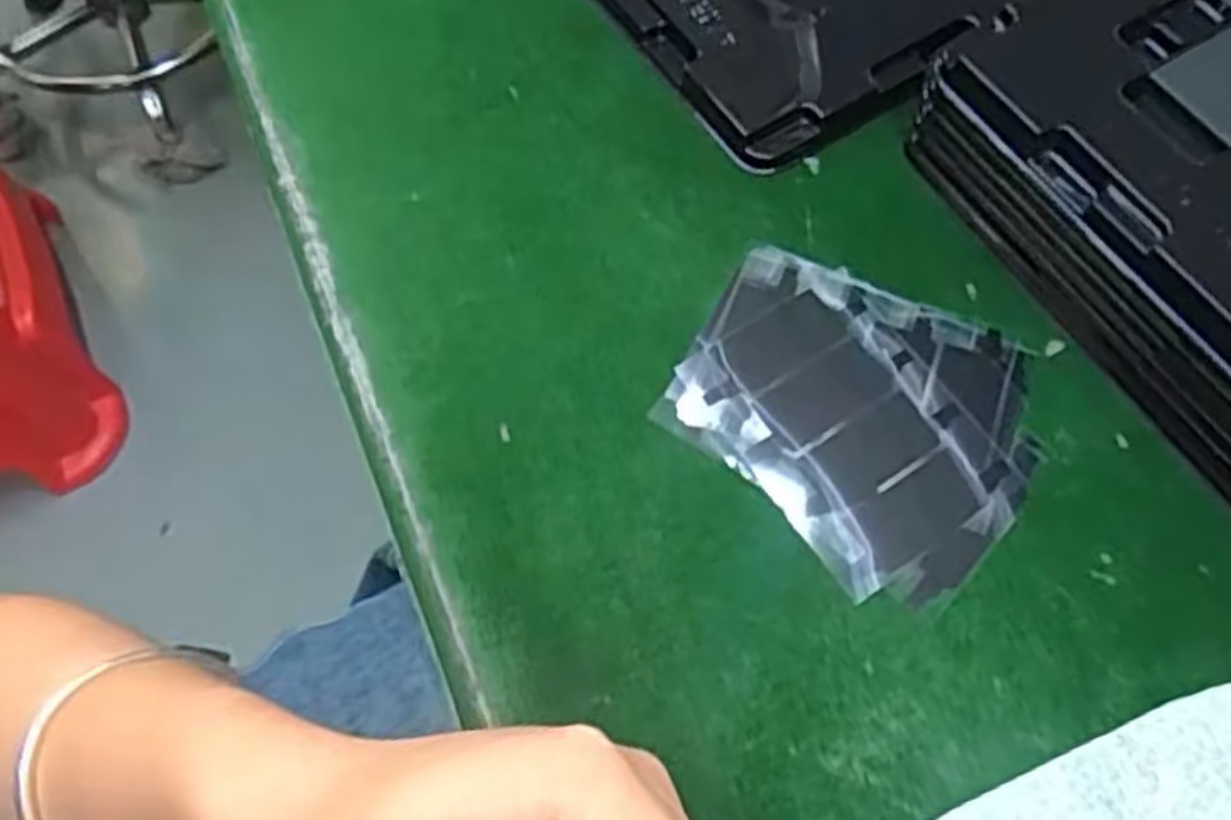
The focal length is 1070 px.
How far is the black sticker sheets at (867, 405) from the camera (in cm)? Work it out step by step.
Edge pixels: (701, 331), (1013, 525)
True size ≈ 10.4 cm
Size in the image = √((1013 - 701)² + (525 - 331)²) = 367 px
Distance = focal length × true size / size in the image = 1070 × 10.4 / 367 = 30.3 cm
